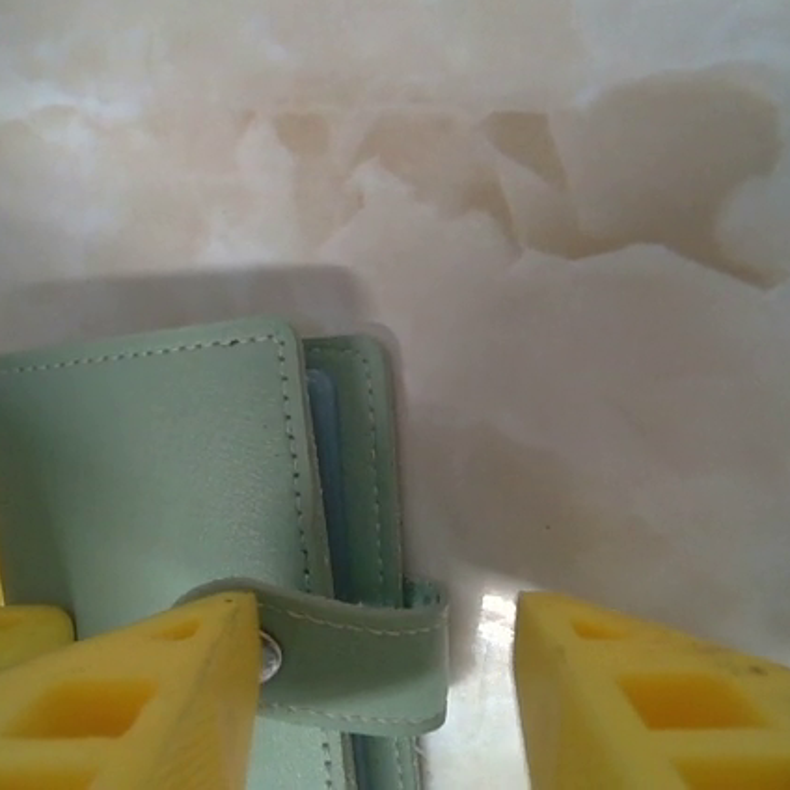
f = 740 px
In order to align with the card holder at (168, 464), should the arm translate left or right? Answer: Left.
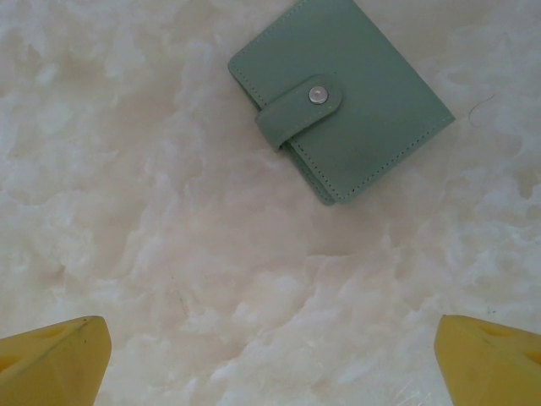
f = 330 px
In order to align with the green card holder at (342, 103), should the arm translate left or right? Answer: Right.
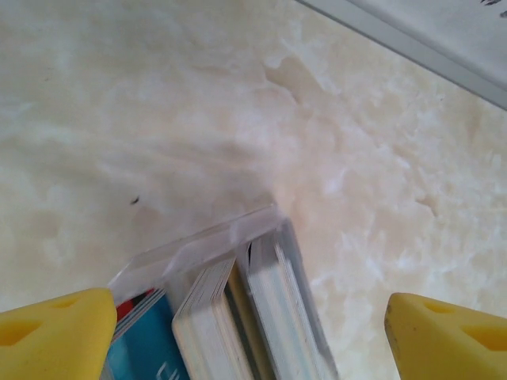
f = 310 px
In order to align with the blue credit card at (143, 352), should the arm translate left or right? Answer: Left.
